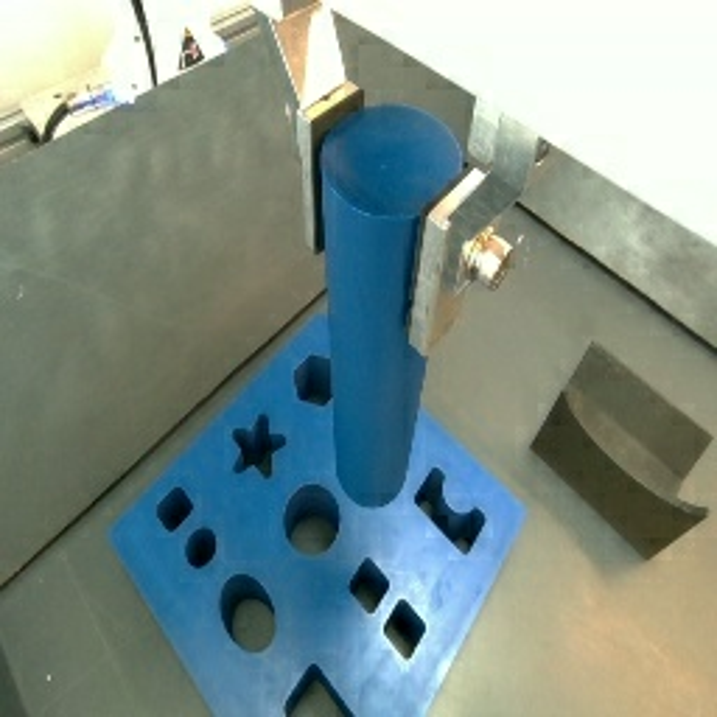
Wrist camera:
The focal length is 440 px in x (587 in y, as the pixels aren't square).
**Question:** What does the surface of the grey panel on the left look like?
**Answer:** It has a mottled, smudgy grey finish with a few small light marks.

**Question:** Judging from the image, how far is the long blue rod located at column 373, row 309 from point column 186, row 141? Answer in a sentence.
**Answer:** The long blue rod located at column 373, row 309 and point column 186, row 141 sit about 35.2 centimetres from each other.

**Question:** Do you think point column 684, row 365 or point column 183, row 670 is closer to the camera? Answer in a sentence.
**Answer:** Comparing point column 684, row 365 and point column 183, row 670, the smaller distance from the camera belongs to point column 183, row 670.

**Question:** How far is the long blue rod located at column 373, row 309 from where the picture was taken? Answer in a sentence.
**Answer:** From where the picture was taken, the long blue rod located at column 373, row 309 is about 13.7 centimetres away.

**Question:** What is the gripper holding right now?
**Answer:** A blue cylinder

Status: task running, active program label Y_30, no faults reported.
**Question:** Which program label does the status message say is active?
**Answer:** Y_30

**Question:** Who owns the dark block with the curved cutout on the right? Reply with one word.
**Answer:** Unknown

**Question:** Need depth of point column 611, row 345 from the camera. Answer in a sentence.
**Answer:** Point column 611, row 345 is at a depth of 50.0 centimetres.

